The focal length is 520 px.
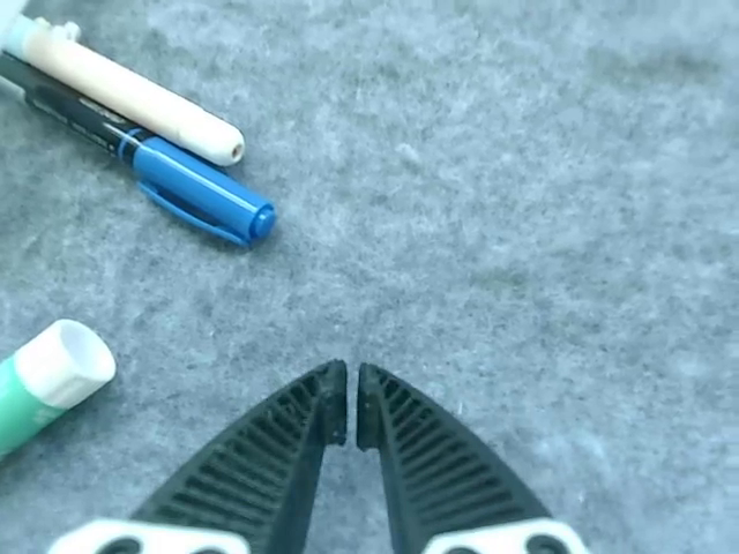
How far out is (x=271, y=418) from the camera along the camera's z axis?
0.105 m

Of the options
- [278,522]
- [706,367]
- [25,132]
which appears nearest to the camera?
[278,522]

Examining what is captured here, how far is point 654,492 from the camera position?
12.5 cm

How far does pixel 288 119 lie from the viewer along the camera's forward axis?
5.82 inches

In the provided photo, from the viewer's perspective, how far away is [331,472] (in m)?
0.133

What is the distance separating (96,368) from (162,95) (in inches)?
2.94

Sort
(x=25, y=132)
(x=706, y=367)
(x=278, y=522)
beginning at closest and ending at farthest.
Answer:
(x=278, y=522), (x=706, y=367), (x=25, y=132)

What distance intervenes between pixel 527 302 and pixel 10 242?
14.6 cm

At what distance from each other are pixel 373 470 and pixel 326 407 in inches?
1.11

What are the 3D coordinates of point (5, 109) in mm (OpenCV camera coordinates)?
(-114, -51, 156)

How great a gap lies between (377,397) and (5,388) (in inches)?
3.53

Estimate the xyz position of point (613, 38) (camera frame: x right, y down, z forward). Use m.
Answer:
(0.063, -0.066, 0.143)

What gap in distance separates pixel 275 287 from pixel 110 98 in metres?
0.069

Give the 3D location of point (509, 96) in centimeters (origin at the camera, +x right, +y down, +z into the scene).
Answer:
(3.5, -5.0, 14.3)

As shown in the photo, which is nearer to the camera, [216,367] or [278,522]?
[278,522]

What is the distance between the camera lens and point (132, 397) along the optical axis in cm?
14.0

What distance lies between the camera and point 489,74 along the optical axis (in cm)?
14.5

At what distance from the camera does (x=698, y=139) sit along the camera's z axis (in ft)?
0.450

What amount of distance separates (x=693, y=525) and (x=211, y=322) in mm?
130

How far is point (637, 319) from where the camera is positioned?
132 millimetres

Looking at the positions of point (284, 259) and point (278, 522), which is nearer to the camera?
point (278, 522)

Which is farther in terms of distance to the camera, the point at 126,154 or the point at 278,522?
the point at 126,154

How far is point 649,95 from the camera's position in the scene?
14.0 centimetres
